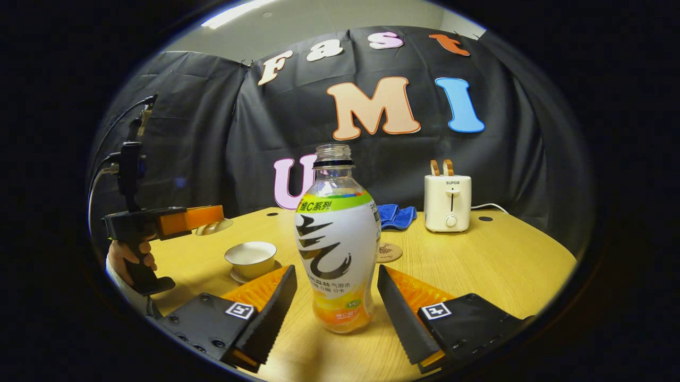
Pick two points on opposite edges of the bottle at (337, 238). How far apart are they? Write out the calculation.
Real size: about 5.7 cm
Edges: (296, 238), (379, 238)
Size in the image = 379 - 296 = 83 px
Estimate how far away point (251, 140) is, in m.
0.84
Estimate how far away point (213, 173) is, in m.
0.84
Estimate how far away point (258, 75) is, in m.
0.78
